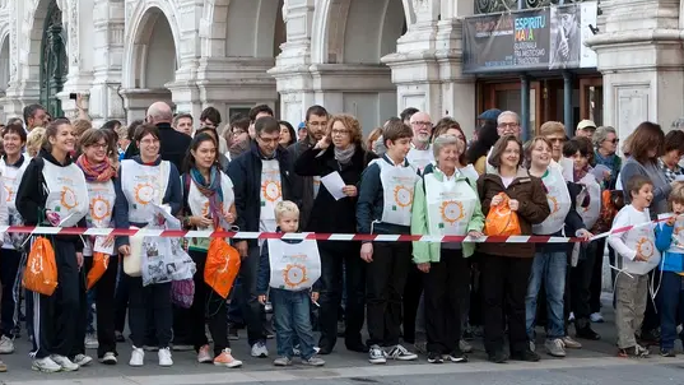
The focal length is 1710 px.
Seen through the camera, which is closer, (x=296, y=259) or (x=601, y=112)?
(x=296, y=259)

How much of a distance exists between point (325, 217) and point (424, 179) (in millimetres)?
924

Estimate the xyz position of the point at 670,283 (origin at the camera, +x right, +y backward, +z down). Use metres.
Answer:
(2.40, -12.48, 0.67)

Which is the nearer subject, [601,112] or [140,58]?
[601,112]

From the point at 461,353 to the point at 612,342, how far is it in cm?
165

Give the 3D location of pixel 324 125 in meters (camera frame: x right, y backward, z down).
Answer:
(-0.14, -13.70, -0.54)

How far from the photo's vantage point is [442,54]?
20741 millimetres

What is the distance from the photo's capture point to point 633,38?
1656 cm

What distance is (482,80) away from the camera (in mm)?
20786

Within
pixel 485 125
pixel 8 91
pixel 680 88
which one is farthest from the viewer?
pixel 8 91

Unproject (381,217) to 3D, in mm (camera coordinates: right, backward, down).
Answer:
(288, -12478, 181)

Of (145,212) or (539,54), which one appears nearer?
(145,212)

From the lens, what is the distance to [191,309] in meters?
12.5

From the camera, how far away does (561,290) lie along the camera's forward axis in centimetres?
1282

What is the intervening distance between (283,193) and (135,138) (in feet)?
3.94

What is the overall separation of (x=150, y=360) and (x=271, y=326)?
1905mm

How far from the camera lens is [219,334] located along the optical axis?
12.2 meters

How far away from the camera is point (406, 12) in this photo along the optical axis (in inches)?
855

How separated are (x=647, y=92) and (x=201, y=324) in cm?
611

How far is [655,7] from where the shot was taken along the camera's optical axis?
649 inches

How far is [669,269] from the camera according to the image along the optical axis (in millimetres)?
12514

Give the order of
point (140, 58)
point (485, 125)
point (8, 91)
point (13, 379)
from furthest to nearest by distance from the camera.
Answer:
point (8, 91), point (140, 58), point (485, 125), point (13, 379)

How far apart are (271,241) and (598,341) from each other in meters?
3.09
